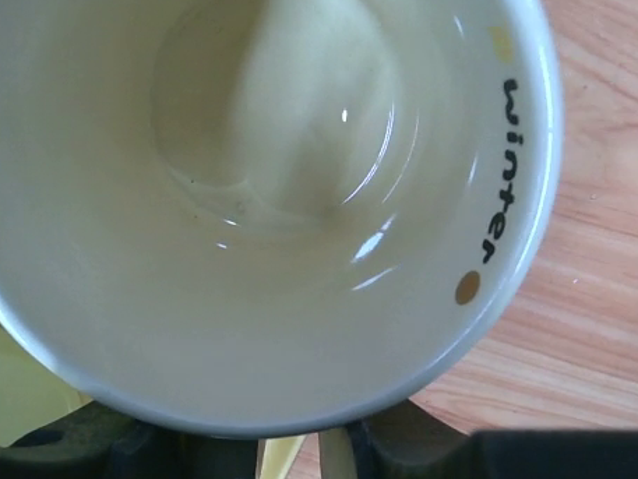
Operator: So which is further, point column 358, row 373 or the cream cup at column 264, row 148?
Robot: The cream cup at column 264, row 148
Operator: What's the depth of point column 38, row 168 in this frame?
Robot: 8.7 centimeters
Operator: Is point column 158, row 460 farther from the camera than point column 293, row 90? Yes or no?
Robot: No
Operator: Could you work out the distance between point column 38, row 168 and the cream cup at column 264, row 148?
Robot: 7.6 centimeters
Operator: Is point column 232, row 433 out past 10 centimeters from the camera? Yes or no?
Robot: No
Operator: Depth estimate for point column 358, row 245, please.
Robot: 13.4 centimeters
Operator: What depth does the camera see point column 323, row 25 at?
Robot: 14.7 centimeters
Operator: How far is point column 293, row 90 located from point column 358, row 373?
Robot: 9.3 centimeters
